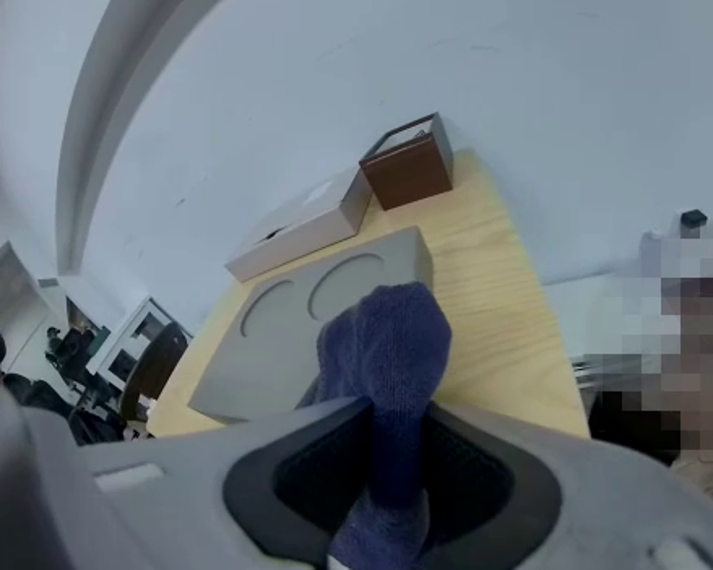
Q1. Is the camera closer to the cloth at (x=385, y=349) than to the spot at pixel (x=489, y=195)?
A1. Yes

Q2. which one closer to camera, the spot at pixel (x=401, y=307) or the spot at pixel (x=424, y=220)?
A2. The spot at pixel (x=401, y=307)

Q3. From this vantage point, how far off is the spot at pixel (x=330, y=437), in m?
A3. 0.075 metres

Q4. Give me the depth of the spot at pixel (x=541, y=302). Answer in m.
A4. 0.154 metres

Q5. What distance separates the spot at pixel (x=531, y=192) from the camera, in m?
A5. 0.473 metres

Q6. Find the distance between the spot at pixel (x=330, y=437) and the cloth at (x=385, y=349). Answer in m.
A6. 0.041 metres

